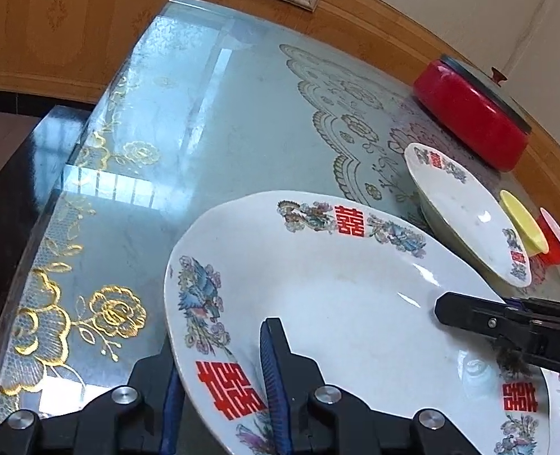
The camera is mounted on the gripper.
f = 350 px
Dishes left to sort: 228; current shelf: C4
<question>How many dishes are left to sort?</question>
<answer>228 dishes</answer>
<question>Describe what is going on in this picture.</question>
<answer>Black gripper fingers are close to a white dish decorated with flowers and red symbols. A similar dish, a red pot with a dark lid and some yellow and red items sit further back on the right. Much of the shiny surface to the left is empty apart from its gold floral patterns.</answer>
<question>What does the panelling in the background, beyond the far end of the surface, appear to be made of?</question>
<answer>Wood, by the look of it</answer>
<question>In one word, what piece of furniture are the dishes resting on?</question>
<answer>Table</answer>
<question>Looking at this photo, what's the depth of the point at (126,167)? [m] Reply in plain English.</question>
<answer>The camera is separated from the point at (126,167) by 0.207 m.</answer>
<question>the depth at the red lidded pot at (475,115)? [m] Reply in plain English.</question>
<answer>The depth of the red lidded pot at (475,115) is 0.632 m.</answer>
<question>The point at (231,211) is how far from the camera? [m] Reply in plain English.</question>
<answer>The distance from the camera to the point at (231,211) comes out to 0.165 m.</answer>
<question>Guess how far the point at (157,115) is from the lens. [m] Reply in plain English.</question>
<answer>From where the picture was taken, the point at (157,115) is about 0.261 m away.</answer>
